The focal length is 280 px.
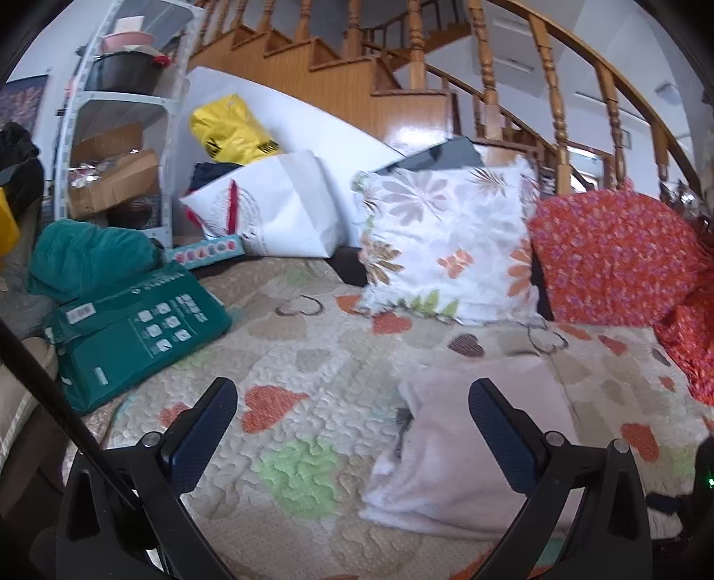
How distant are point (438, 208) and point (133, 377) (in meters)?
0.677

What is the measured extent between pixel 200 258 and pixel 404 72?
1.030 meters

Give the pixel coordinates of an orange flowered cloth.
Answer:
(616, 259)

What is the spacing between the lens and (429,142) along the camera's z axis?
71.5cm

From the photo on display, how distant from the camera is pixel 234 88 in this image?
0.901m

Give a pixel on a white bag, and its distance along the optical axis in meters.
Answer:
(272, 214), 0.691 meters

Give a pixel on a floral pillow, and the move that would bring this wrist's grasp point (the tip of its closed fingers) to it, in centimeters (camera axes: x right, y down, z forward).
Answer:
(446, 250), offset (20.9, -14.4, 45.1)

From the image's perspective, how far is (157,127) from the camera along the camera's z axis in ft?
2.025

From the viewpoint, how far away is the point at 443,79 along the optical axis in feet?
3.158

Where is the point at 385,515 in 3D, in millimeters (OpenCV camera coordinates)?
(27, 179, 175)

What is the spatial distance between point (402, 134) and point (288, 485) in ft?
2.945

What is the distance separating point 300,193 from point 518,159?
0.594 metres

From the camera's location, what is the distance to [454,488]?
17.7 cm

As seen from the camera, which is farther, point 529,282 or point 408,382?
point 529,282

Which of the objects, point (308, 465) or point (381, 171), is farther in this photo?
point (381, 171)

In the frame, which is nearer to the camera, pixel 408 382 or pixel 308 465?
pixel 308 465

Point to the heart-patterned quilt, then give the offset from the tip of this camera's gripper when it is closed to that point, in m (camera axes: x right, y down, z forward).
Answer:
(304, 357), offset (-0.079, 0.059, 0.300)

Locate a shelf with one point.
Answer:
(126, 97)

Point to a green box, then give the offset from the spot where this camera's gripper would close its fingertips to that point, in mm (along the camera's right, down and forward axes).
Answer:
(134, 335), offset (-344, 22, 199)

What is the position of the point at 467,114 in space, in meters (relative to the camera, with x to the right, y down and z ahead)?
(0.932, -1.499, 1.721)

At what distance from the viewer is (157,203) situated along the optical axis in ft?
2.283

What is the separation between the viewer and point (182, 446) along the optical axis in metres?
0.061

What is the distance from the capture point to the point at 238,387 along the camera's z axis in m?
0.341
